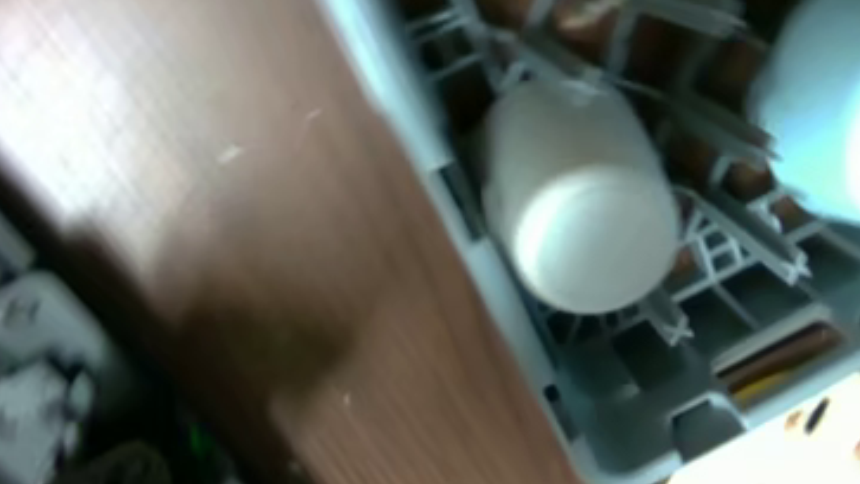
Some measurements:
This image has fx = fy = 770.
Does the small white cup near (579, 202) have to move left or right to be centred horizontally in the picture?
Left
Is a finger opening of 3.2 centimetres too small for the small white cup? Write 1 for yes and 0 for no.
1
